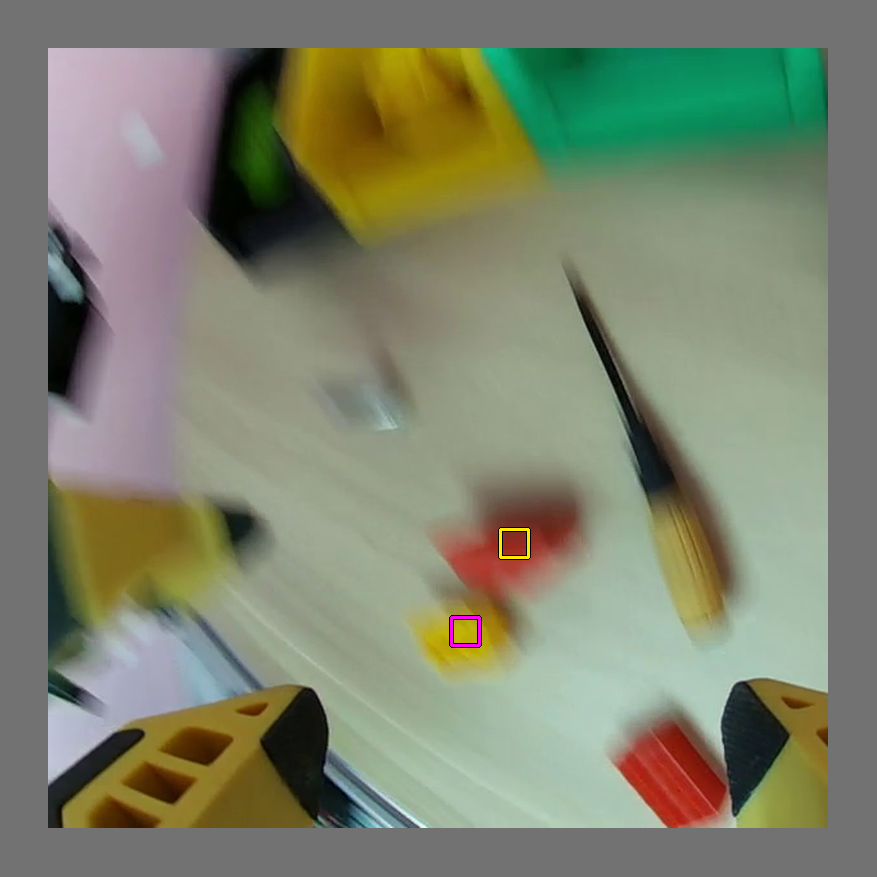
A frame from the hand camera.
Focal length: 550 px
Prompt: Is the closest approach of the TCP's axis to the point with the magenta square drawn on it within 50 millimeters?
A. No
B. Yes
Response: A.

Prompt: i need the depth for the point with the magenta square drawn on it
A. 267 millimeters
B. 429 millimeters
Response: A.

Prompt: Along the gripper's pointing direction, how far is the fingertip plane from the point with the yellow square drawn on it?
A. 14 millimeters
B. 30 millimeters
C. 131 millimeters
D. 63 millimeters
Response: C.

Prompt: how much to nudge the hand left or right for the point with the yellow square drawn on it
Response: 3 millimeters left.

